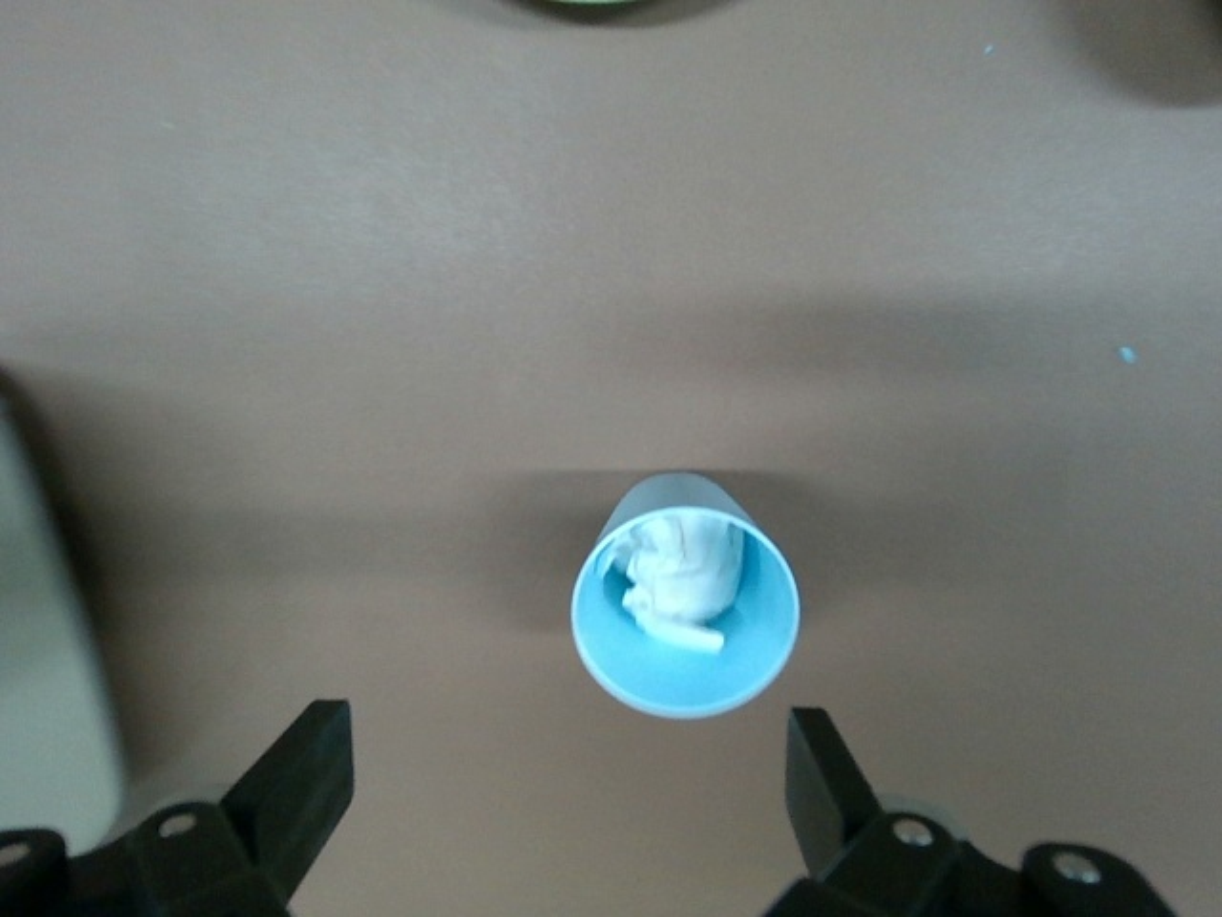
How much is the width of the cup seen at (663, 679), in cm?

It's about 8.0 cm across.

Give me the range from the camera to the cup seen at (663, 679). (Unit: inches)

I'd estimate 10.8 in.

